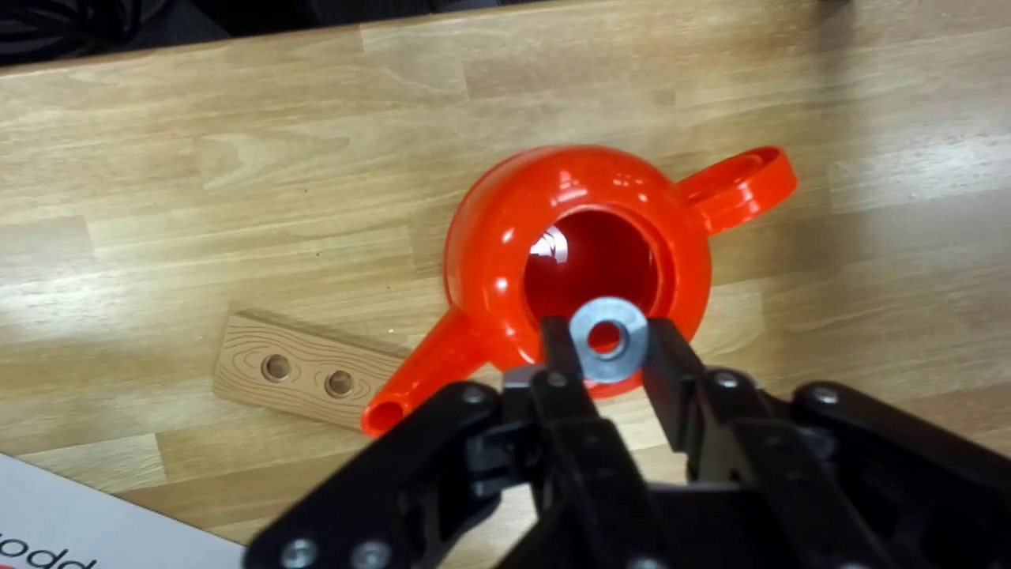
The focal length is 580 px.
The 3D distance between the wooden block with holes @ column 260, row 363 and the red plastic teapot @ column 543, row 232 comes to 6.1 inches.
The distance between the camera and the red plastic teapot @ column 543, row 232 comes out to 8.0 inches.
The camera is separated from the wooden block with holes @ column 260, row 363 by 10.7 inches.
